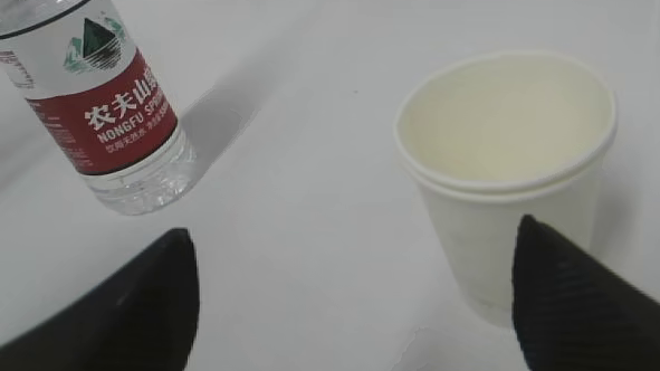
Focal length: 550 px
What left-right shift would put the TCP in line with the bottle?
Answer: Left: 5.4 in.
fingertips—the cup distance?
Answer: 5.0 in.
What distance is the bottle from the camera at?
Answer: 10.8 in.
